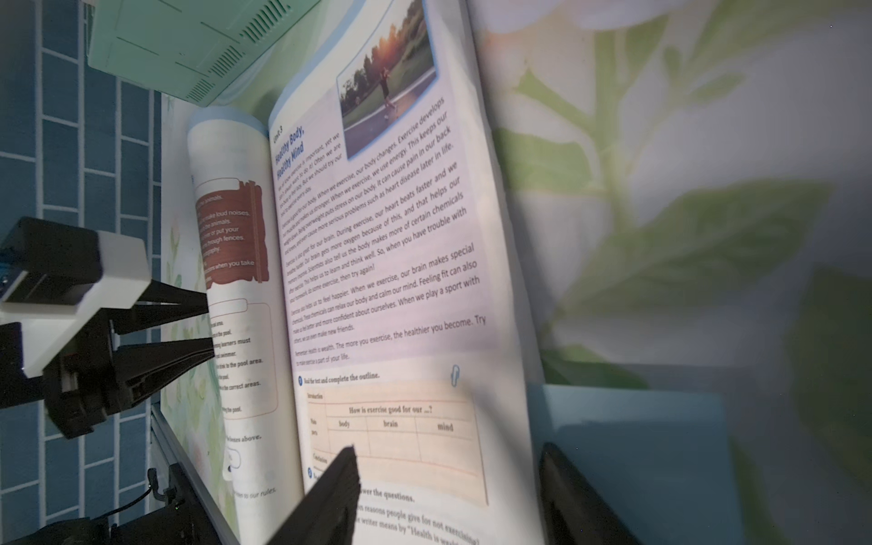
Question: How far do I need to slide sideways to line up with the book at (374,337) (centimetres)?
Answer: 3.1 cm to the left.

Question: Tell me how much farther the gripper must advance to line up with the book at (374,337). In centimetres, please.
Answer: About 5.7 cm.

